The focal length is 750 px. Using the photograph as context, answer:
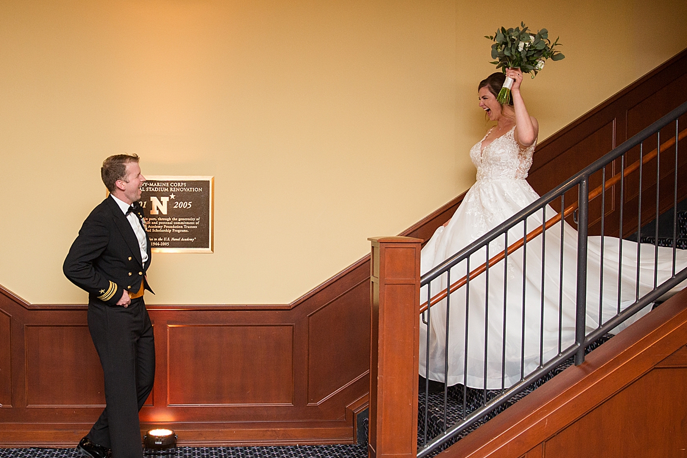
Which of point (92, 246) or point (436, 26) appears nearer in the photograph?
point (92, 246)

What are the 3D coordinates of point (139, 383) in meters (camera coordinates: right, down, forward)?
(-1.17, 0.89, 4.23)

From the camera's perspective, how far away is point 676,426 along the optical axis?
3.58 meters

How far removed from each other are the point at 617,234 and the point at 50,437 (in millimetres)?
4034

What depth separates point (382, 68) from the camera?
507 centimetres

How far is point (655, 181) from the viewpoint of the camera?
535cm

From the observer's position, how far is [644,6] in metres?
5.28

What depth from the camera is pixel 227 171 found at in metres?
4.97

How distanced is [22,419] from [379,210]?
108 inches

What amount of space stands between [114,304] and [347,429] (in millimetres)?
1855

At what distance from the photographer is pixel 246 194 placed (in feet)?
16.4

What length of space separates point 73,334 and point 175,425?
2.97 feet

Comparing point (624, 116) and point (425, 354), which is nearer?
point (425, 354)

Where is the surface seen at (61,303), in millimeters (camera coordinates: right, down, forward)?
(-1859, 492, 4865)

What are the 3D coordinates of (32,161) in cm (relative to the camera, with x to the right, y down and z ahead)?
(-204, -45, 484)

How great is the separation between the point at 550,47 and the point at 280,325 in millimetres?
2528

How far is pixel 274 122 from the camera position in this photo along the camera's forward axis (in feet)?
16.4

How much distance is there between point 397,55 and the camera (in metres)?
5.08

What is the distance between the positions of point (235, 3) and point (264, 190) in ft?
4.11

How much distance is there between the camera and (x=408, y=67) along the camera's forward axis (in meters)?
5.09

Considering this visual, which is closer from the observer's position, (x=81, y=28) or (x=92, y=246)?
(x=92, y=246)
